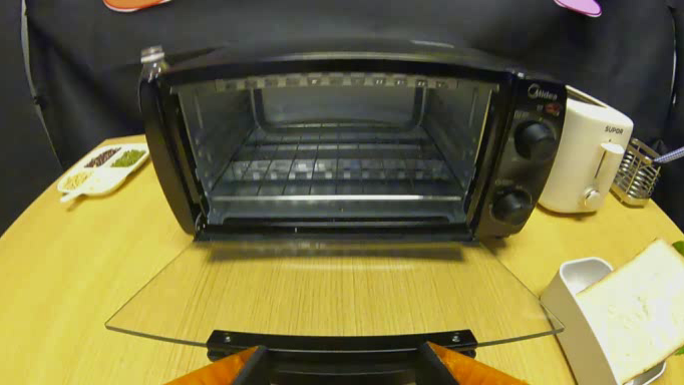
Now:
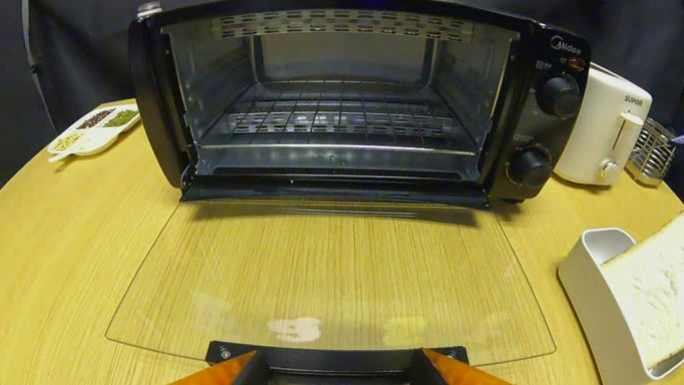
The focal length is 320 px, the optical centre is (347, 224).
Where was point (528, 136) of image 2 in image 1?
[508, 180]
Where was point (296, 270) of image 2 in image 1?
[303, 308]
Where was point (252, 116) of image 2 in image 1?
[256, 164]
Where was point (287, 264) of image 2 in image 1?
[295, 303]
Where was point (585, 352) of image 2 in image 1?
[565, 369]
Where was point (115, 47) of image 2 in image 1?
[117, 82]
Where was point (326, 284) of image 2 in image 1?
[330, 320]
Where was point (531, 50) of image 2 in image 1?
[509, 101]
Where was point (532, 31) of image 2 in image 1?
[510, 82]
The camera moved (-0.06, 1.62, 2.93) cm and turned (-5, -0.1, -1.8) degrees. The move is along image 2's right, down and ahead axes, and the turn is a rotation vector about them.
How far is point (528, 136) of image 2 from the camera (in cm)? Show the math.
Match in image 1: (508, 180)
Lens distortion: too large to triangulate
Depth ≈ 19.9 cm
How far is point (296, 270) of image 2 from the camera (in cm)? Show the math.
Match in image 1: (303, 308)
Lens distortion: too large to triangulate
Depth ≈ 21.5 cm
